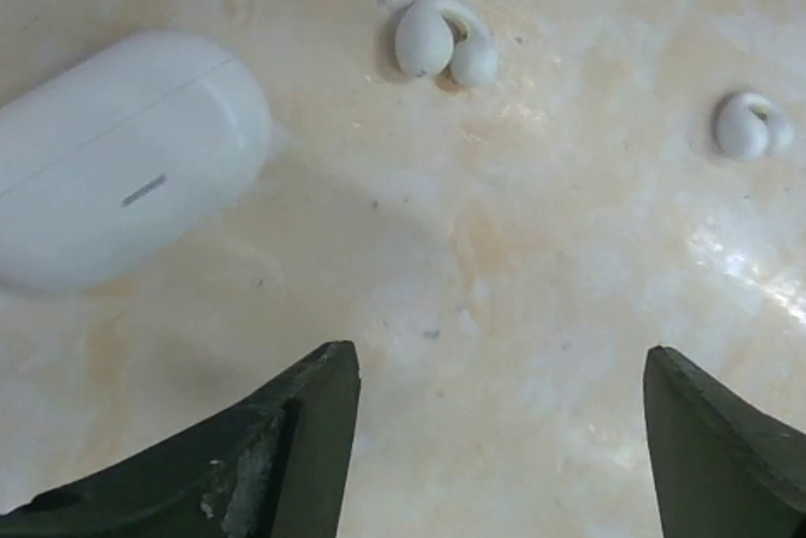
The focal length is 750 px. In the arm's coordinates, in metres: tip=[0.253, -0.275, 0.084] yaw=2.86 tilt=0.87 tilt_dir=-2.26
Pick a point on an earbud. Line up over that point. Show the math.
Earbud: at (444, 38)
Where the gripper would land: (397, 321)
Gap right in the picture ~ 0.008 m
Gap up in the picture ~ 0.074 m
Picture right, in the arm's axes = (cos(yaw), sin(yaw)) = (cos(2.86), sin(2.86)) = (-0.961, 0.278)
Picture up, in the arm's axes = (-sin(yaw), cos(yaw)) = (-0.278, -0.961)
Move = gap right * picture right + gap up * picture up = 0.008 * (-0.961, 0.278) + 0.074 * (-0.278, -0.961) = (-0.028, -0.069) m
Target = tip + move = (0.253, -0.275) + (-0.028, -0.069) = (0.225, -0.344) m
Distance to move = sqrt((-0.028)**2 + (-0.069)**2) = 0.074 m
Lined up already (within 0.02 m)? 0.074 >= 0.02, so no
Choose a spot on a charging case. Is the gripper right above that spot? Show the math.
Charging case: at (131, 146)
Where the gripper would land: (397, 321)
Gap right in the picture ~ -0.065 m
Gap up in the picture ~ 0.045 m
Picture right, in the arm's axes = (cos(yaw), sin(yaw)) = (cos(2.86), sin(2.86)) = (-0.961, 0.278)
Picture up, in the arm's axes = (-sin(yaw), cos(yaw)) = (-0.278, -0.961)
Move = gap right * picture right + gap up * picture up = -0.065 * (-0.961, 0.278) + 0.045 * (-0.278, -0.961) = (0.050, -0.061) m
Target = tip + move = (0.253, -0.275) + (0.050, -0.061) = (0.303, -0.336) m
Distance to move = sqrt(0.050**2 + (-0.061)**2) = 0.079 m
Lined up (within 0.02 m)? 0.079 >= 0.02, so no
